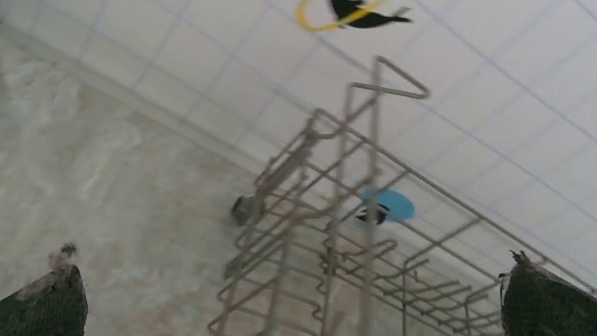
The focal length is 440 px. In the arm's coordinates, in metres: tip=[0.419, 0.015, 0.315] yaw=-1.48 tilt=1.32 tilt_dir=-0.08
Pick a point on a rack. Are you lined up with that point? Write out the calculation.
Rack: pixel (321, 291)
Going straight down, the gripper lands: below the picture
Gap right in the picture ~ 0.240 m
Gap up in the picture ~ 0.183 m
Picture right, in the arm's axes = (cos(yaw), sin(yaw)) = (cos(-1.48), sin(-1.48)) = (0.091, -0.996)
Picture up, in the arm's axes = (-sin(yaw), cos(yaw)) = (0.996, 0.091)
Move = gap right * picture right + gap up * picture up = 0.240 * (0.091, -0.996) + 0.183 * (0.996, 0.091) = (0.204, -0.222) m
Goal = tip + move = (0.419, 0.015) + (0.204, -0.222) = (0.623, -0.207) m
Distance to move = sqrt(0.204**2 + (-0.222)**2) = 0.301 m
Lined up (within 0.02 m)? 0.301 >= 0.02, so no
